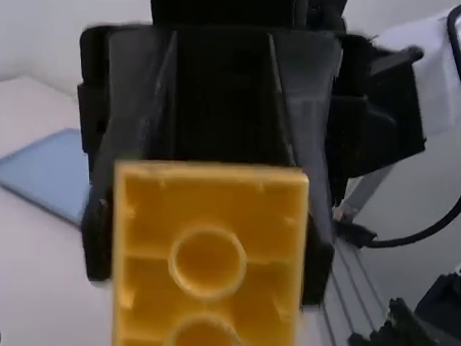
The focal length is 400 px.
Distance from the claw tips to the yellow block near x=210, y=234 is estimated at 1.6 in.
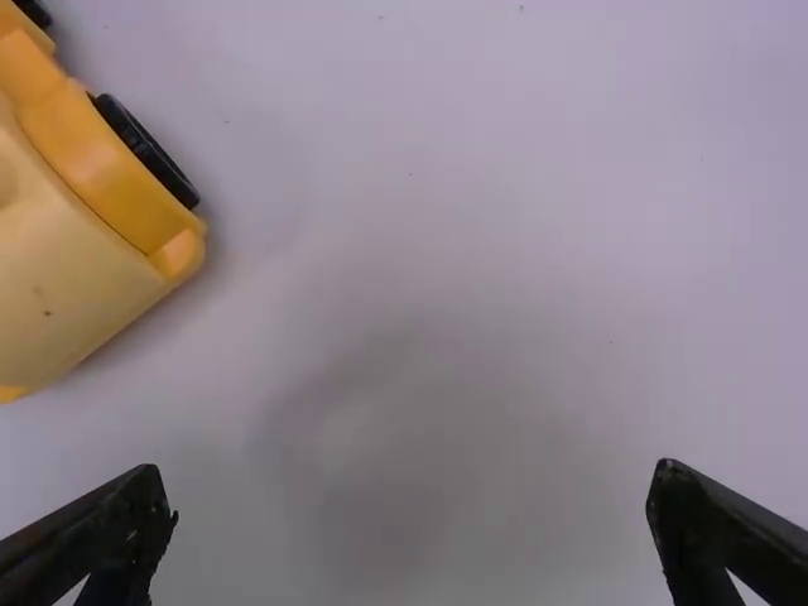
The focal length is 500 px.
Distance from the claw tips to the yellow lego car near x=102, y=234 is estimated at 2.8 in.
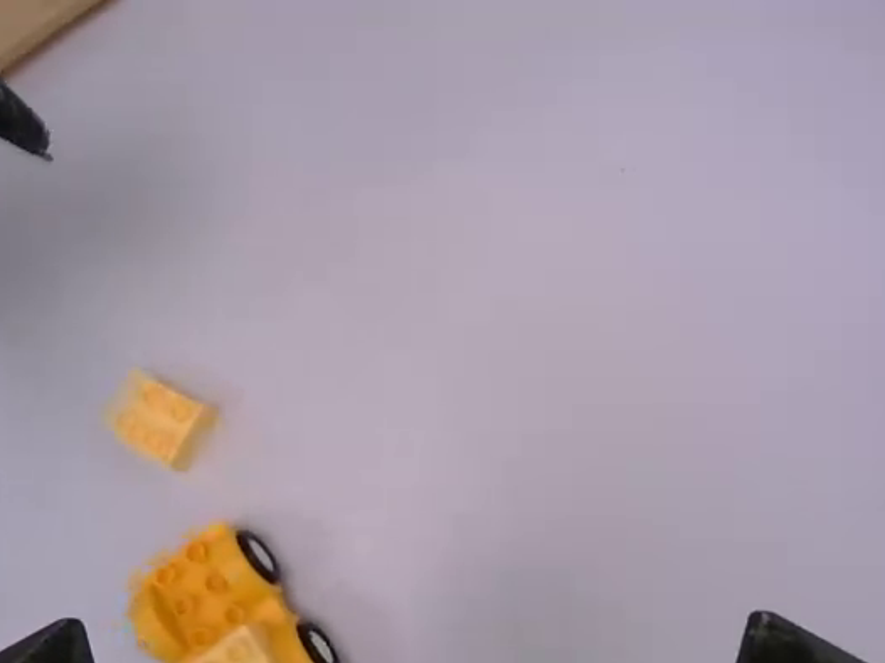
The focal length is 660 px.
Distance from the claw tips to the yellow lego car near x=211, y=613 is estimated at 8.3 in.
